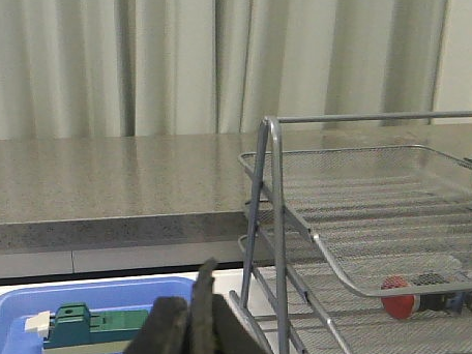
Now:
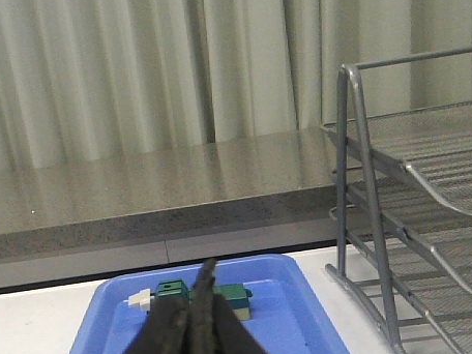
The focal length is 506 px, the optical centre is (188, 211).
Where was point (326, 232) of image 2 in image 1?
[233, 253]
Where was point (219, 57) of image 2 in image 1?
[146, 48]
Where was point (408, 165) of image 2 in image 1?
[315, 234]
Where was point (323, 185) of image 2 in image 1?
[235, 210]
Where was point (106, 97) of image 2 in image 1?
[21, 73]
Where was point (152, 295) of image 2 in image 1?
[52, 319]
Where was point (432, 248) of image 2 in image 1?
[328, 320]
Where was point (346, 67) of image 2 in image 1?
[268, 119]
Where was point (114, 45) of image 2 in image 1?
[34, 18]
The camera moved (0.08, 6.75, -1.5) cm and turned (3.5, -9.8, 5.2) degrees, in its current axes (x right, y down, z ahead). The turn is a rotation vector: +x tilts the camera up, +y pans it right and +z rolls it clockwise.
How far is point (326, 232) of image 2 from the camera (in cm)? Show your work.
Match in image 1: (233, 253)
Lens distortion: small
Without the rotation = (233, 253) rotated by (-3.5, 9.8, -5.2) degrees = (328, 278)
Shift in y = 278 - 232 = 46 px
Pixels from centre = 278 - 211 = 67 px
Depth = (focal length * move down - pixels from centre * move ahead) / shift = (506 * 6.75 - 67 * (-1.5)) / 46 = (3415.5 - (-100.5)) / 46 = 3516 / 46 = 76.4 cm
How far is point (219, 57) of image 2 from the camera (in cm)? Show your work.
Match in image 1: (146, 48)
Lens distortion: small
Without the rotation = (146, 48) rotated by (-3.5, 9.8, -5.2) degrees = (220, 82)
Shift in y = 82 - 57 = 25 px
Pixels from centre = 82 - 211 = -129 px
Depth = (focal length * move down - pixels from centre * move ahead) / shift = (506 * 6.75 - (-129) * (-1.5)) / 25 = (3415.5 - 193.5) / 25 = 3222 / 25 = 128.9 cm
